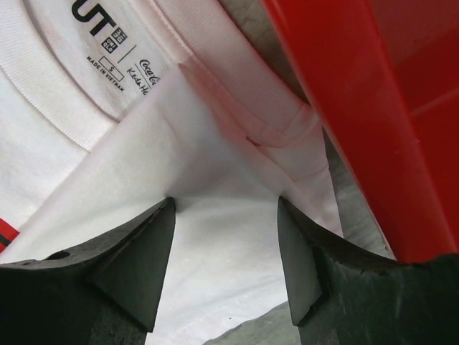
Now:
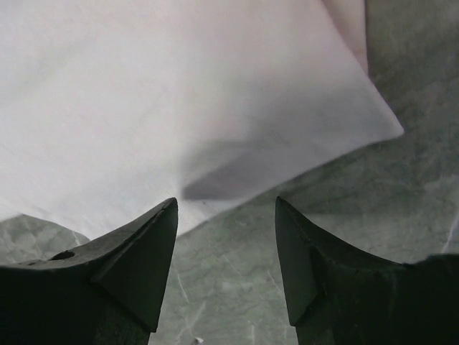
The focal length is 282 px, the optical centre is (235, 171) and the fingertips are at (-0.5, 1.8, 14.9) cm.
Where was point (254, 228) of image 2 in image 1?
[279, 323]
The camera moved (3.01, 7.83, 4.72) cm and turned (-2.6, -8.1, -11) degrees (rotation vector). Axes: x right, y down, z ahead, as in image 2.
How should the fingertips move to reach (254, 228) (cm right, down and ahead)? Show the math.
Same point in image 1: (279, 323)
Lens distortion: small
Corrected for the turn = (279, 323) rotated by (2.6, 8.1, 11) degrees = (290, 320)
Shift in y = 320 − 228 = 92 px
Pixels from centre = 320 − 171 = 149 px
Depth = (focal length × move down − pixels from centre × move ahead) ÷ shift = (282 × 7.83 − 149 × 4.72) ÷ 92 = (2208.06 − 703.28) ÷ 92 = 1504.78 ÷ 92 = 16.4 cm
Right of the camera = (x − centre x) × depth ÷ focal length = (254 − 235) × 16.4 ÷ 282 = 1.1 cm
Down from the camera = (y − centre y) × depth ÷ focal length = (228 − 171) × 16.4 ÷ 282 = 3.3 cm
Offset = (right, down, depth) − fingertips = (1.1, 3.3, 16.4) − (-0.5, 1.8, 14.9) = (1.6, 1.5, 1.5) cm
Is that point where the fingertips would close? no
